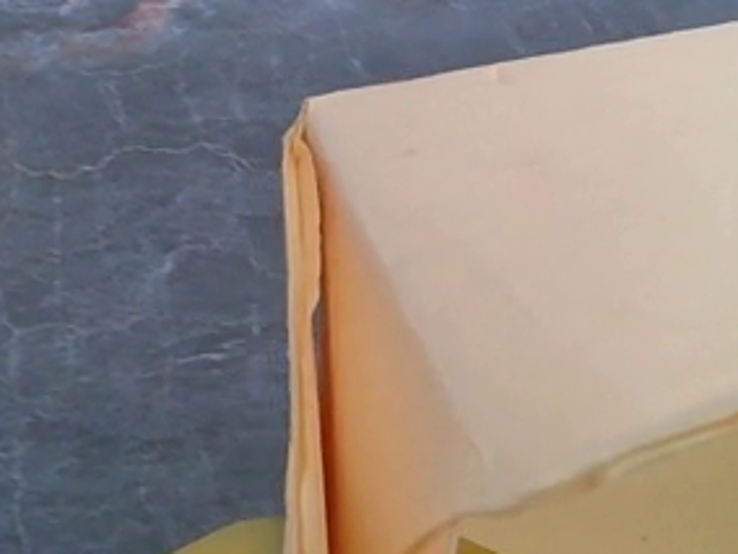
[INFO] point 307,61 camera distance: 22.5 cm
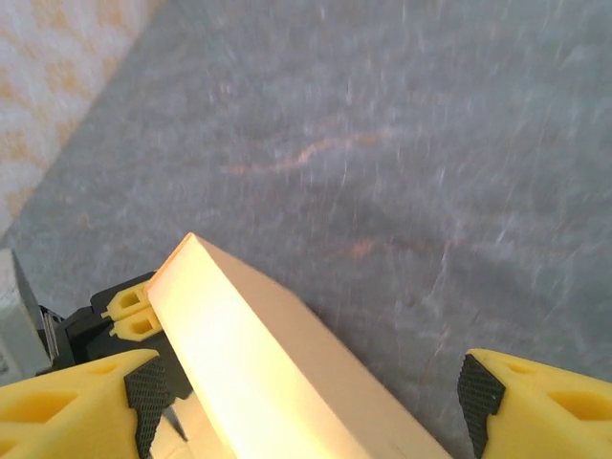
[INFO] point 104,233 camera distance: 43.9 cm
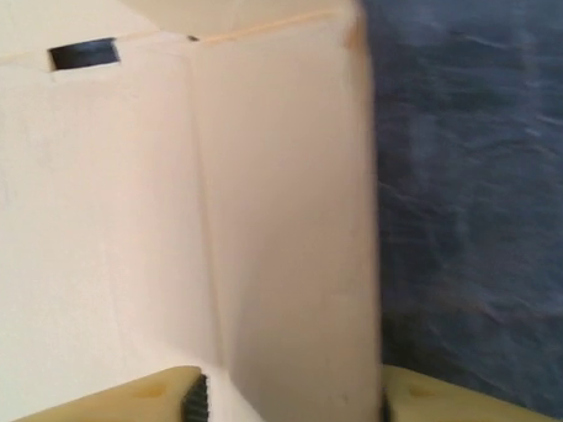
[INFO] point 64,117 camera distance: 11.1 cm
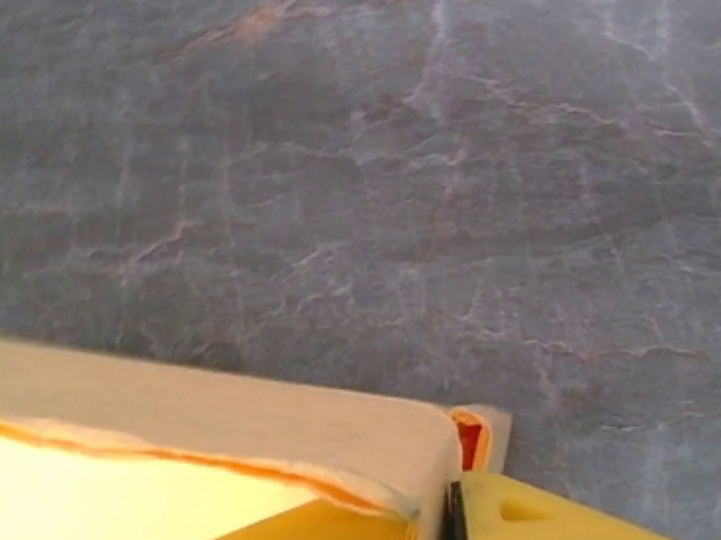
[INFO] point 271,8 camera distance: 25.5 cm
